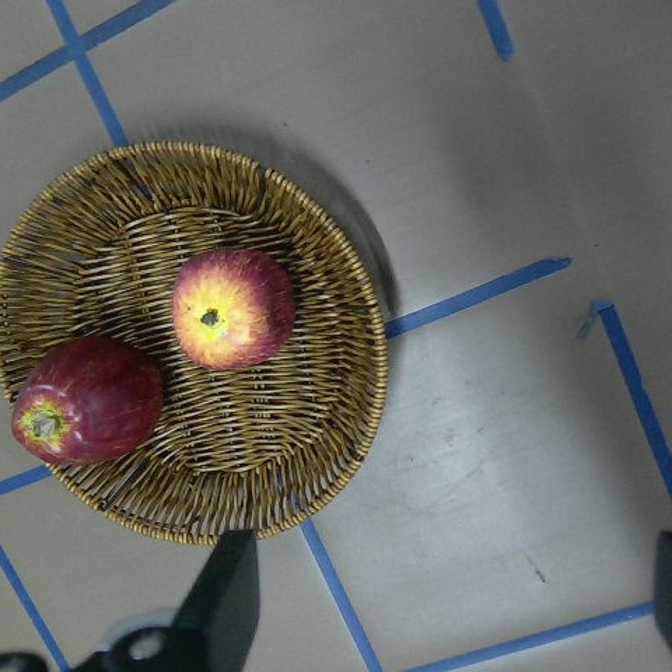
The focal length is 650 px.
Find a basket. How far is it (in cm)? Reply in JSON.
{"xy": [252, 447], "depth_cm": 43.7}
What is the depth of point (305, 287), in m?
0.411
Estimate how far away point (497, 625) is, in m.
0.452
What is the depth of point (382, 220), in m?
0.398
